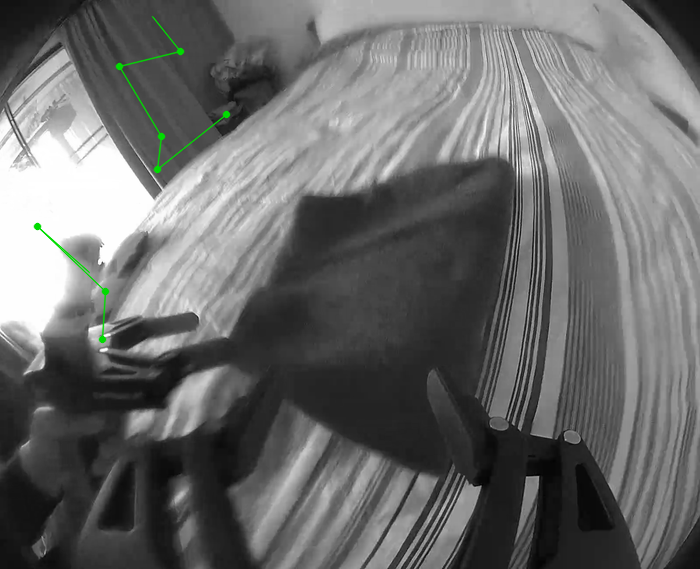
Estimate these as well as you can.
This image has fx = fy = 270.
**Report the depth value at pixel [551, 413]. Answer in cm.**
About 11.1 centimeters

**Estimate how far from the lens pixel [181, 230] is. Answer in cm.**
About 45.8 centimeters

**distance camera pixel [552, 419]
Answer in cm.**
About 10.9 centimeters

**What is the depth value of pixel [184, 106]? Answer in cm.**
About 115.4 centimeters

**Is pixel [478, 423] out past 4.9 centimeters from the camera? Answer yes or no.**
Yes

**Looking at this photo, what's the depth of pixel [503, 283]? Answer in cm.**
About 16.6 centimeters

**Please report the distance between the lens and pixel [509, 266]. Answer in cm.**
About 17.1 centimeters

